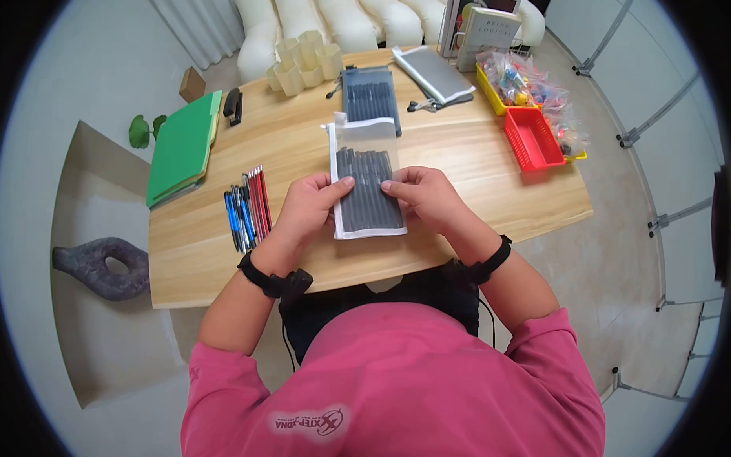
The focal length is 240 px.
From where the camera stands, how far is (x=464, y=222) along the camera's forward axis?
0.32 meters

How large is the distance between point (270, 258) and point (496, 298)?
34.8 cm

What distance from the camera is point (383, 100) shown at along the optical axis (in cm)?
48.2

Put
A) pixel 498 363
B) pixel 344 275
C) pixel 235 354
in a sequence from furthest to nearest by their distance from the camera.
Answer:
pixel 344 275 → pixel 235 354 → pixel 498 363

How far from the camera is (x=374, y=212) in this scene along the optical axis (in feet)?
1.28

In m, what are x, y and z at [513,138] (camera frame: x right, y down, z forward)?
(0.335, -0.202, 0.446)

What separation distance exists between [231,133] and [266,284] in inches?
16.66

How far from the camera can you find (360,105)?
0.48m

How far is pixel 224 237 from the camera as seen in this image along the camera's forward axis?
1.479 feet

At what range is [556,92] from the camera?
37.8 cm

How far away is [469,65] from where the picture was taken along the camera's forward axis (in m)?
0.48

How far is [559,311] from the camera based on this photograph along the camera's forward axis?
0.867 ft

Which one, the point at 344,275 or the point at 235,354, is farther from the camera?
the point at 344,275

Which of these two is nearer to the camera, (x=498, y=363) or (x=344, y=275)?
(x=498, y=363)

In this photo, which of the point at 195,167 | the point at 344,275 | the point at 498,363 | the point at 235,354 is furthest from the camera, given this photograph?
the point at 195,167

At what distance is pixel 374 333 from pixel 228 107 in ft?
1.99

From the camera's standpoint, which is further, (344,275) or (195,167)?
(195,167)

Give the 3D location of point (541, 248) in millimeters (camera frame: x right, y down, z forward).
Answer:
(1019, 120, 1130)

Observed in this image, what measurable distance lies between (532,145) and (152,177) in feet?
3.40

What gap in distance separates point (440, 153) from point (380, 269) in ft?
0.87

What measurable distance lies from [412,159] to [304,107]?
290 mm

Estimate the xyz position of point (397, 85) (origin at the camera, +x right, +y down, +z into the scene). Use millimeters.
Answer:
(79, -349, 514)

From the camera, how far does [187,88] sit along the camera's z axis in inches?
47.30
